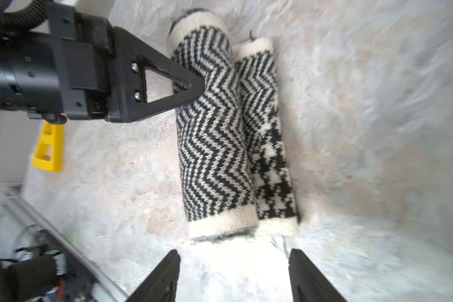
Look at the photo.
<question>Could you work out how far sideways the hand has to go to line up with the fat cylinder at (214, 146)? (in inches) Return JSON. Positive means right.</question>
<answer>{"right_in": -1.0}</answer>
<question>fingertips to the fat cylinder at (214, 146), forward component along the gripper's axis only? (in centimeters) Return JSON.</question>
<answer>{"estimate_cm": 9.5}</answer>
